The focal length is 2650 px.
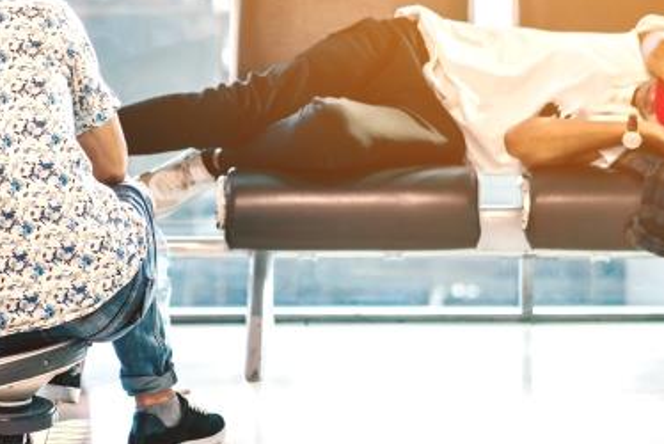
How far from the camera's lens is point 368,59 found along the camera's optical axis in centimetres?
566

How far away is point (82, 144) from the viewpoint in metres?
4.18

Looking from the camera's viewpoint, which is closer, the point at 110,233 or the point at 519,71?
the point at 110,233

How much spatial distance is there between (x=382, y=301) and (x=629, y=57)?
1140 mm

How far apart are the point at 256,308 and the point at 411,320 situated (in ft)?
2.72

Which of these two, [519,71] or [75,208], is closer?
[75,208]

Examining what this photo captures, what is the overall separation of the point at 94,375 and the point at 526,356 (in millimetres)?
960

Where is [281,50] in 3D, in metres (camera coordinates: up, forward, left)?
(0.39, 6.08, 0.12)

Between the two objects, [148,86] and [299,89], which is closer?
[299,89]

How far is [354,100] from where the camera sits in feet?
18.5

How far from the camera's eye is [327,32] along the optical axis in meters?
6.10

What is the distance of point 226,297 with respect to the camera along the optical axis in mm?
7588

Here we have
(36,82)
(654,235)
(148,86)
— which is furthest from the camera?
(148,86)

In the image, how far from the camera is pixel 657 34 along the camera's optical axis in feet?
18.2

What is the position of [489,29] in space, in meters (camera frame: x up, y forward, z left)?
(0.43, 5.89, -0.35)

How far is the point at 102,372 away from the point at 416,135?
0.91 m

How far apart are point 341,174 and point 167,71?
2.06 m

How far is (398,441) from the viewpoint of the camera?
4762 mm

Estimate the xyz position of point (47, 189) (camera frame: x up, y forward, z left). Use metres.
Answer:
(0.05, 3.78, 0.41)

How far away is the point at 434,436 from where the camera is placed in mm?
4816

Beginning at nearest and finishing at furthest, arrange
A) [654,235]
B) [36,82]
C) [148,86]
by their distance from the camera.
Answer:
[36,82]
[654,235]
[148,86]

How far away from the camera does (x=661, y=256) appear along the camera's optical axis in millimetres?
4936

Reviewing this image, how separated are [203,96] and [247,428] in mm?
785
